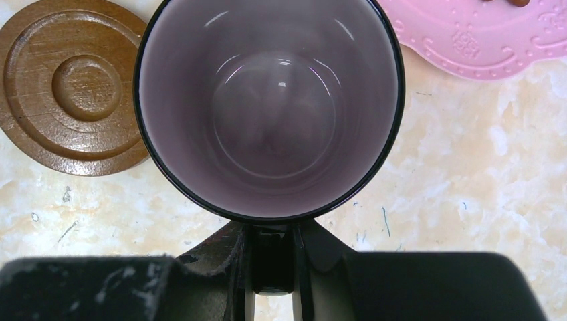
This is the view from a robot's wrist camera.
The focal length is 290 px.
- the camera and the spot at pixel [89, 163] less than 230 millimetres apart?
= Yes.
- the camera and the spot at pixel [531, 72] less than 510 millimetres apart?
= Yes.
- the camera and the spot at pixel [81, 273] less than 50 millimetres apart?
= Yes.
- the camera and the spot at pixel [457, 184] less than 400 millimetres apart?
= Yes.
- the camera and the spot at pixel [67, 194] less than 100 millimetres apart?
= No.
